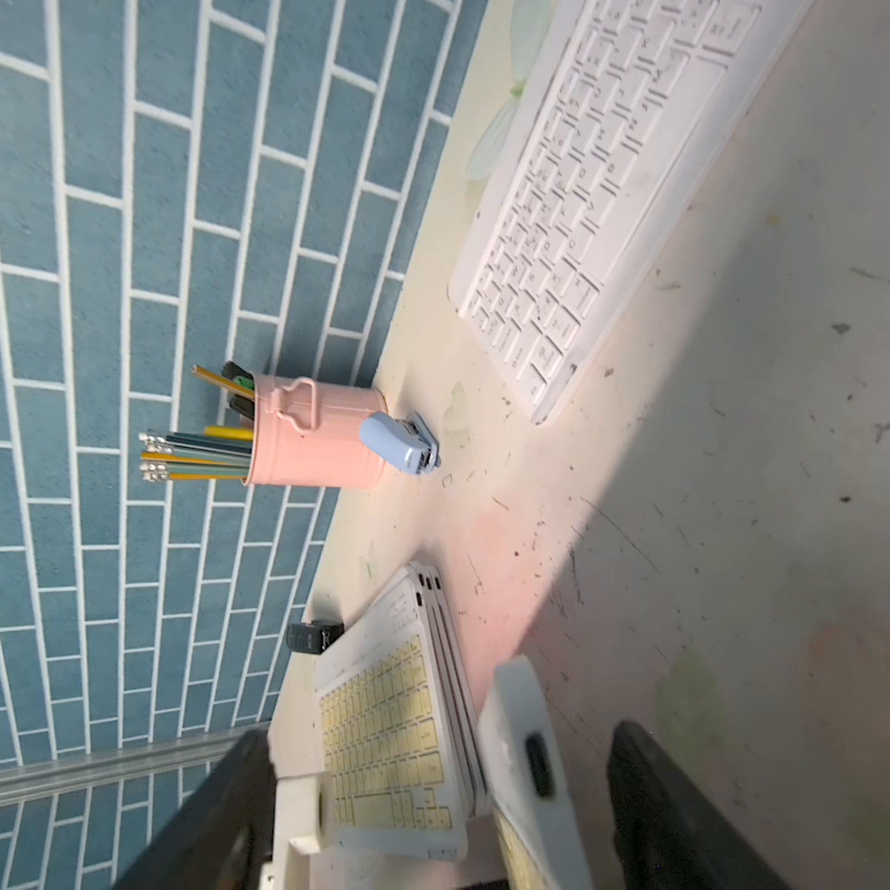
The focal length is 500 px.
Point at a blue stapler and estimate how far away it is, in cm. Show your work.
Position in the image: (403, 440)
Edge pixels: (371, 414), (438, 465)
Apparent span = sqrt((438 - 371)^2 + (465 - 414)^2) = 84 px
Real span: about 6.2 cm
Distance from the camera = focal length * real span / apparent span = 500 * 6.2 / 84 = 36.9 cm
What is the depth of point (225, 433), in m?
0.437
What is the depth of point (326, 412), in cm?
42.7
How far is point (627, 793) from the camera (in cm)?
8.4
